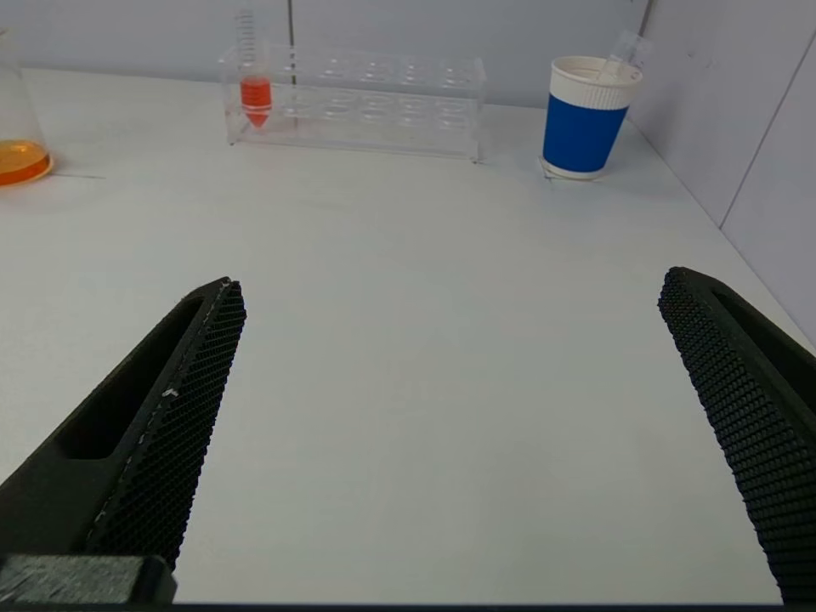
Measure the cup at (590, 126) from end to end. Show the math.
Physical size ≈ 11.1 cm
Edge pixels: (585, 180), (598, 58)
Size in pixels = √((598 − 585)² + (180 − 58)²) = 123 px
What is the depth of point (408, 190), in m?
0.469
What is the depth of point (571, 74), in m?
0.454
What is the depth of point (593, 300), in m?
0.365
